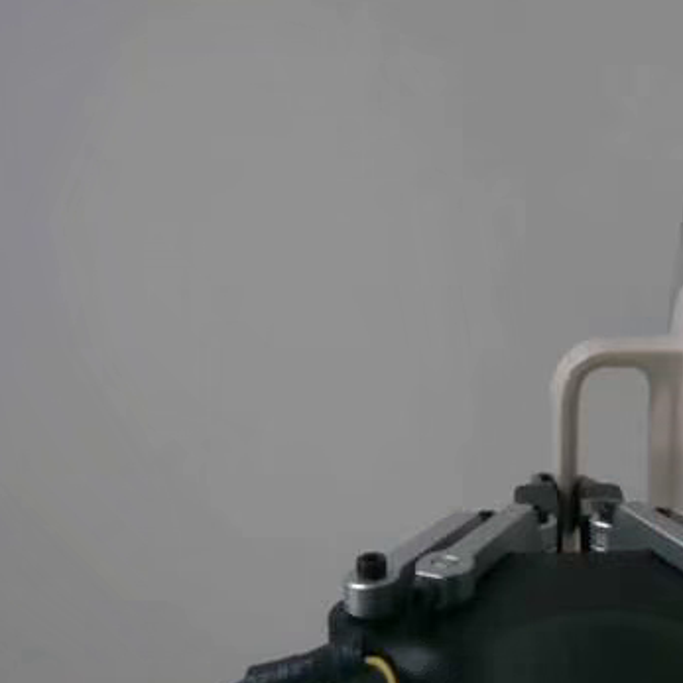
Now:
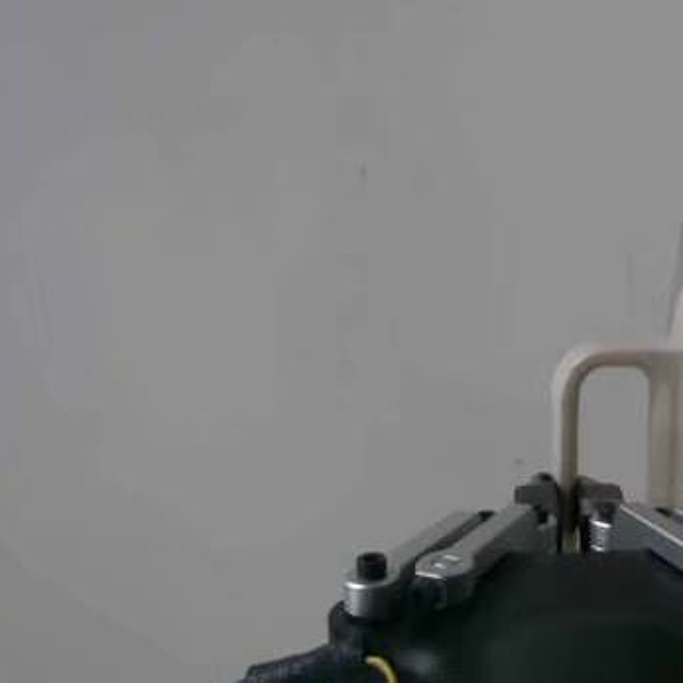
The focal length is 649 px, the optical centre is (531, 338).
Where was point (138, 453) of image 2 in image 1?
[251, 238]
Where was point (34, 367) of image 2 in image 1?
[156, 138]
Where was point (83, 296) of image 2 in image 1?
[212, 69]
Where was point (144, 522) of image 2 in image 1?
[250, 309]
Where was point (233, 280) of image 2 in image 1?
[366, 67]
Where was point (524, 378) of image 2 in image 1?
[650, 202]
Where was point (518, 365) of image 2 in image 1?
[646, 187]
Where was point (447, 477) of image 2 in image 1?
[559, 296]
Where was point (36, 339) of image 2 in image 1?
[160, 110]
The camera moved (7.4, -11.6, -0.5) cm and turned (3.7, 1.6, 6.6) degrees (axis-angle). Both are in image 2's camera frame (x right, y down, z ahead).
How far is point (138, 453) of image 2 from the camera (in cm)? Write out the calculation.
In image 1: (251, 238)
Lens distortion: small
Without the rotation = (251, 238) rotated by (-3.7, -1.6, -6.6) degrees = (224, 313)
Disparity in y = 313 - 453 = -140 px
Pixels from centre = 313 - 338 = -25 px
Depth = (focal length * move down - pixels from centre * move ahead) / disparity = (649 * (-11.6) - (-25) * (-0.5)) / (-140) = (-7528.4 - 12.5) / (-140) = -7540.9 / (-140) = 53.9 cm
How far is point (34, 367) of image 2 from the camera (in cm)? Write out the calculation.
In image 1: (156, 138)
Lens distortion: too large to triangulate
Depth by eye ~ 53.0 cm
